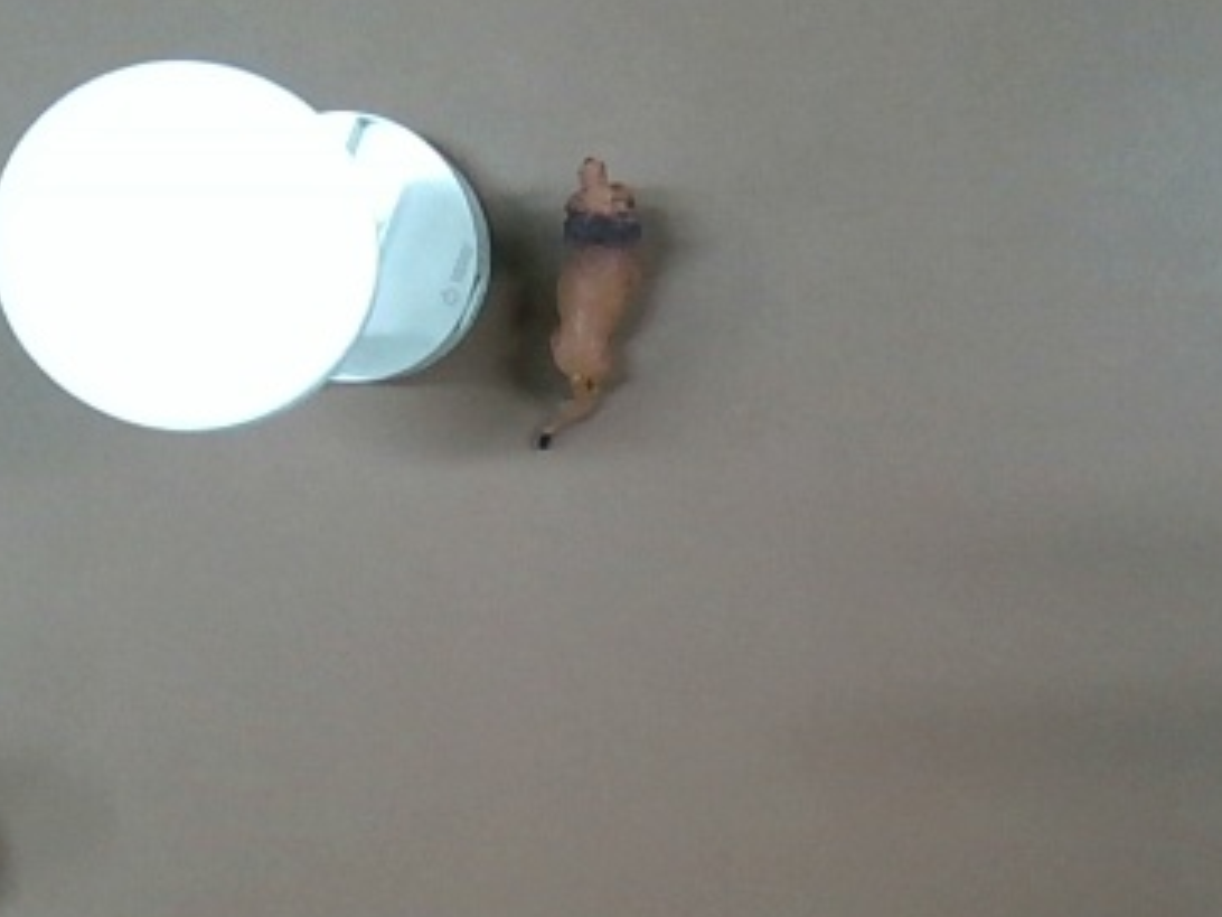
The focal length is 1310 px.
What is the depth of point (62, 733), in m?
0.668
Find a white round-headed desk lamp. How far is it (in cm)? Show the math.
Position in the image: (166, 246)
Edges: (177, 61), (288, 403)
Span in pixels = √((288 − 177)² + (403 − 61)²) = 360 px
Real span ≈ 10.7 cm
Distance = focal length × real span ÷ span in pixels = 1310 × 10.7 ÷ 360 = 38.9 cm
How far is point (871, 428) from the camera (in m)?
0.628
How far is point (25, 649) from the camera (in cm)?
65.9
